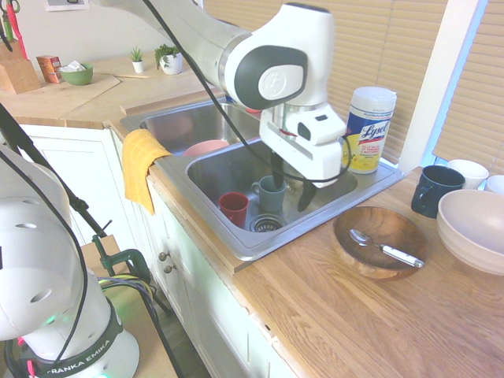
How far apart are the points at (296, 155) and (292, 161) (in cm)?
1.9
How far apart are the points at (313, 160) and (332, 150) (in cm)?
3.7
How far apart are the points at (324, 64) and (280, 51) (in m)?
0.084
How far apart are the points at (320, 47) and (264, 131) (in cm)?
21.6
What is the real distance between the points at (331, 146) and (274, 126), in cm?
14.1
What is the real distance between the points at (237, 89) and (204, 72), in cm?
10.1
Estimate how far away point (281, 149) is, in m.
0.572
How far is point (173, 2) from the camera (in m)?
0.394
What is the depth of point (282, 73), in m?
0.393
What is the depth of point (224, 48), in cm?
41.0
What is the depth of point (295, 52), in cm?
39.3
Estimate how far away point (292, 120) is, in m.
0.477
